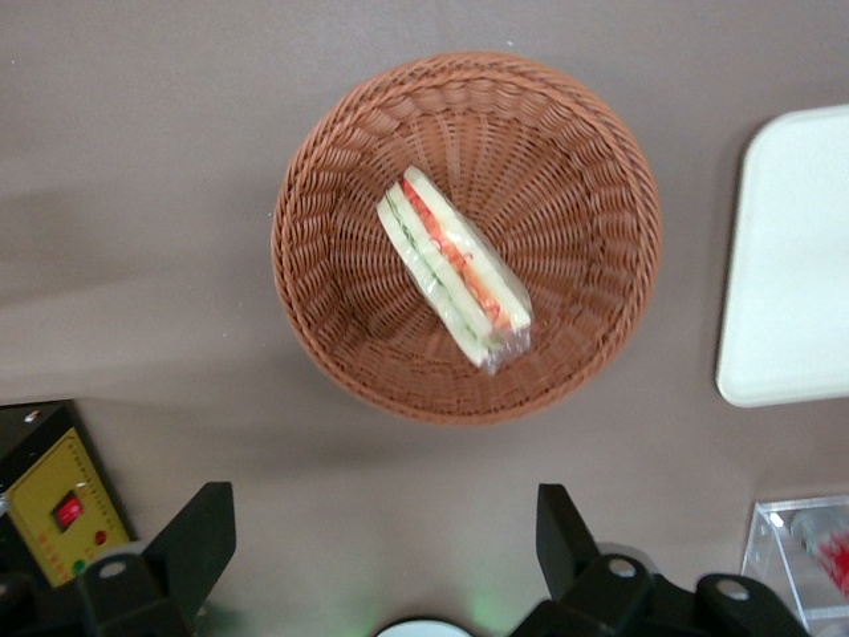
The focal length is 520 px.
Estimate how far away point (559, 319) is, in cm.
45.4
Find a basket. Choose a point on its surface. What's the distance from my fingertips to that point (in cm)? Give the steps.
Where the fingertips would meet: pixel (389, 490), depth ≈ 16.3 cm
Basket: pixel (537, 162), depth ≈ 39.7 cm
Ahead = object depth - fingertip depth = 39.7 - 16.3 = 23.4 cm
Right of the fingertips ≈ 9.7 cm
Down from the fingertips ≈ -17.8 cm
Total distance = √(ahead² + right² + down²) = √(23.4² + 9.7² + (-17.8)²) = 31.0 cm
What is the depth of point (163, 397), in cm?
50.5
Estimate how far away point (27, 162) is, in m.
0.41
